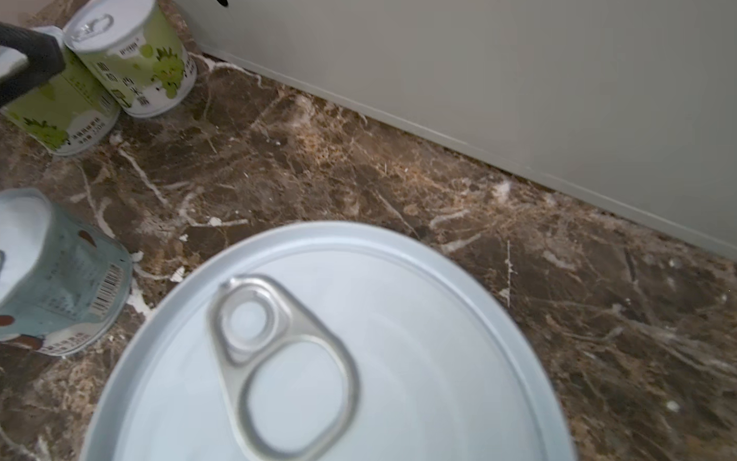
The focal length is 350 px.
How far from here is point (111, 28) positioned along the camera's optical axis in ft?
0.79

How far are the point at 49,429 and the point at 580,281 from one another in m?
0.29

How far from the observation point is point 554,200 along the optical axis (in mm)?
208

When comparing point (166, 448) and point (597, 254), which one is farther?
point (597, 254)

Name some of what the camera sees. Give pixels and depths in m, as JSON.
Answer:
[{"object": "green cans", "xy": [138, 59], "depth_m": 0.245}]

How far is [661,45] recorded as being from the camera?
0.13m

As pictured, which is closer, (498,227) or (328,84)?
(498,227)

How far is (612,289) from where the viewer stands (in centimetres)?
18.4

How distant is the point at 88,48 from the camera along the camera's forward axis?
232 mm

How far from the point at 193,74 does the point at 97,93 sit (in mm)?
79

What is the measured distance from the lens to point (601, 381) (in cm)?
16.8

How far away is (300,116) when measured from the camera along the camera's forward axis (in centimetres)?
26.0

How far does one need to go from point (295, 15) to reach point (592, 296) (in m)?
0.22

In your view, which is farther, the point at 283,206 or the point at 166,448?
the point at 283,206

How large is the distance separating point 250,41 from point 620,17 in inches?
8.99

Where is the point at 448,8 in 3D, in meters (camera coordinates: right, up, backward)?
(0.034, 0.092, -0.156)

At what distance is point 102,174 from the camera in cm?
26.1

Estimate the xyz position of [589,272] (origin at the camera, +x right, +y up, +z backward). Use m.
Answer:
(0.109, -0.019, -0.189)
